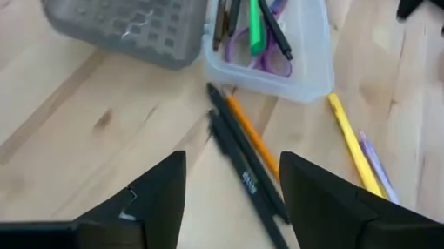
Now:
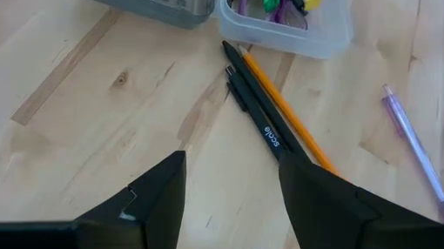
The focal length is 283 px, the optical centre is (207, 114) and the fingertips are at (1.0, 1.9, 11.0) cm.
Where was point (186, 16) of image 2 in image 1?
[172, 60]
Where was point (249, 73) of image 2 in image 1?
[231, 116]
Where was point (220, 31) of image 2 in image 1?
[205, 74]
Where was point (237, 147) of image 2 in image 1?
[216, 191]
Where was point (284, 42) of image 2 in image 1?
[267, 87]
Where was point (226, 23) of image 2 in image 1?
[211, 69]
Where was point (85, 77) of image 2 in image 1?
[69, 116]
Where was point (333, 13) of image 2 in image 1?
[317, 58]
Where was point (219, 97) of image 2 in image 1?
[201, 139]
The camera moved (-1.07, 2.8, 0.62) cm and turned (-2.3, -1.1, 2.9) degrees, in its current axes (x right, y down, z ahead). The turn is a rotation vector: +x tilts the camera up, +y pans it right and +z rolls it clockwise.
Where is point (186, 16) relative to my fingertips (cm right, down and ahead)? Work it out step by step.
In image 1: (172, 60)
Lens distortion: small
With the camera's turn undone = (172, 60) rotated by (2.3, 1.1, -2.9) degrees = (174, 50)
Disparity in y = 50 − 16 = 34 px
Pixels from centre = 50 − 114 = -64 px
Depth = (focal length × move down − pixels from centre × move ahead) ÷ disparity = (283 × 2.8 − (-64) × 0.62) ÷ 34 = (792.4 − (-39.68)) ÷ 34 = 832.08 ÷ 34 = 24.5 cm
Right of the camera = (x − centre x) × depth ÷ focal length = (186 − 207) × 24.5 ÷ 283 = -1.8 cm
Down from the camera = (y − centre y) × depth ÷ focal length = (16 − 114) × 24.5 ÷ 283 = -8.5 cm
From the fingertips = (right, down, depth) − fingertips = (-1.8, -8.5, 24.5) − (1.0, 1.9, 11.0) = (-2.8, -10.4, 13.5) cm
Would closing now pinch that exact spot? no
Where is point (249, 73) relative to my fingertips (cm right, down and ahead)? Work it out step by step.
In image 1: (231, 116)
Lens distortion: small
With the camera's turn undone = (231, 116) rotated by (2.3, 1.1, -2.9) degrees = (236, 103)
Disparity in y = 103 − 73 = 30 px
Pixels from centre = 103 − 114 = -11 px
Depth = (focal length × move down − pixels from centre × move ahead) ÷ disparity = (283 × 2.8 − (-11) × 0.62) ÷ 30 = (792.4 − (-6.82)) ÷ 30 = 799.22 ÷ 30 = 26.6 cm
Right of the camera = (x − centre x) × depth ÷ focal length = (249 − 207) × 26.6 ÷ 283 = 3.9 cm
Down from the camera = (y − centre y) × depth ÷ focal length = (73 − 114) × 26.6 ÷ 283 = -3.9 cm
From the fingertips = (right, down, depth) − fingertips = (3.9, -3.9, 26.6) − (1.0, 1.9, 11.0) = (2.9, -5.8, 15.6) cm
Would closing now pinch that exact spot? no
